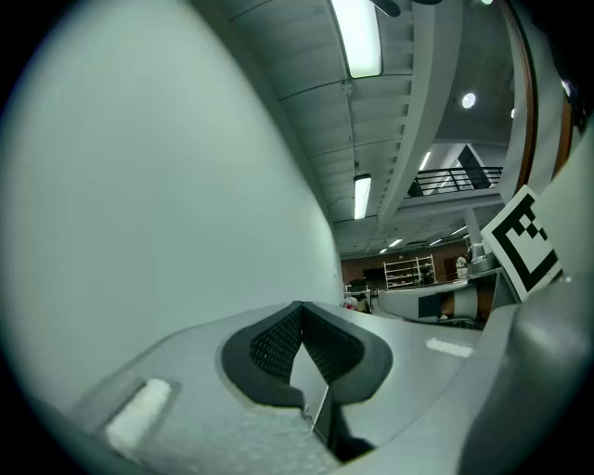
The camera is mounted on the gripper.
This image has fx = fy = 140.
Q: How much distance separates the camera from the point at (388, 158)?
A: about 60.5 inches
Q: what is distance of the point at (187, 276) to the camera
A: about 9.1 inches
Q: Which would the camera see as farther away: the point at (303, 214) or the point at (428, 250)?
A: the point at (428, 250)
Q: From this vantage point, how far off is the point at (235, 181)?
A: about 15.6 inches
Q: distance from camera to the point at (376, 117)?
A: about 40.5 inches
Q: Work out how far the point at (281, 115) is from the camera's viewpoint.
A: about 34.8 inches
